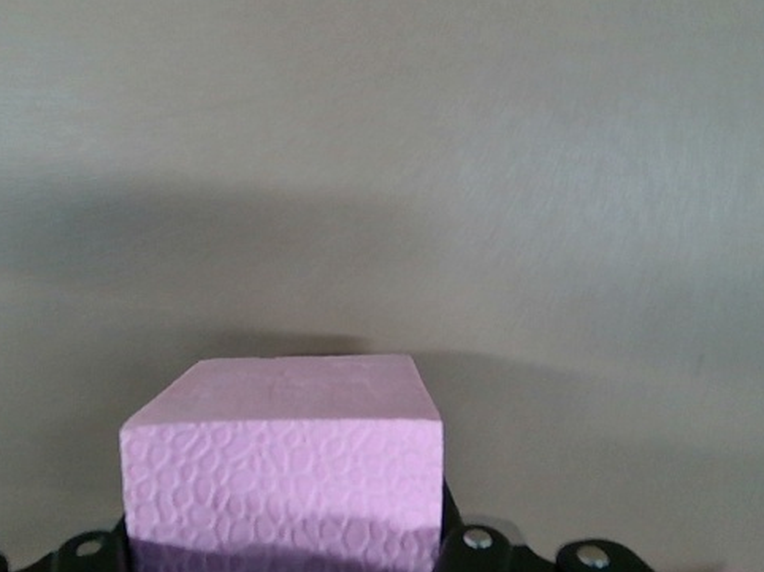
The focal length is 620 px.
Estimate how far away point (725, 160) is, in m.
0.188
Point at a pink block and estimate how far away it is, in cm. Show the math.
Position in the image: (282, 477)
Opposite edges: (124, 493), (441, 493)
Span in the image = 441 - 124 = 317 px
Actual span: about 5.7 cm
Depth = focal length * actual span / span in the image = 620 * 5.7 / 317 = 11.1 cm
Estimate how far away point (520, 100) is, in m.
0.190
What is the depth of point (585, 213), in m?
0.192
